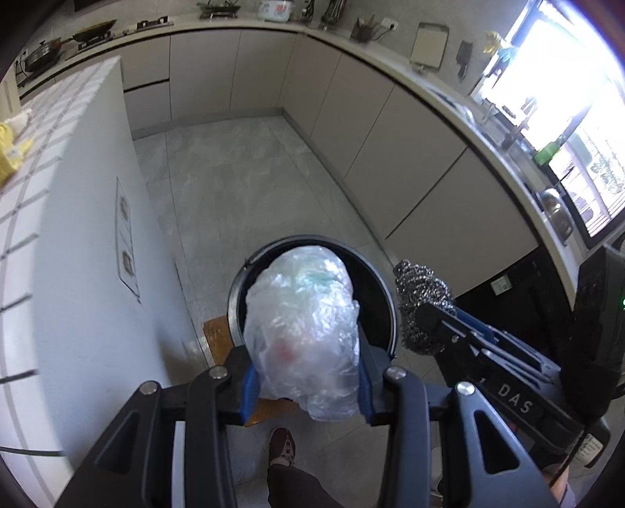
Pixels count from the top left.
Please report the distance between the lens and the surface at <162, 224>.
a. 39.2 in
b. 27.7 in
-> a
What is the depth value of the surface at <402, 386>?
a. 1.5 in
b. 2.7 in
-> b
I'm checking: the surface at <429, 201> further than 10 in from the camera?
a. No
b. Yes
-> b
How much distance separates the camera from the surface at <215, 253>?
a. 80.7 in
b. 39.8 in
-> b
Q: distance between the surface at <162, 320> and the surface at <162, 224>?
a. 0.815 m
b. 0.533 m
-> a
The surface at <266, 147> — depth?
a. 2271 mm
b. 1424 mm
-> b
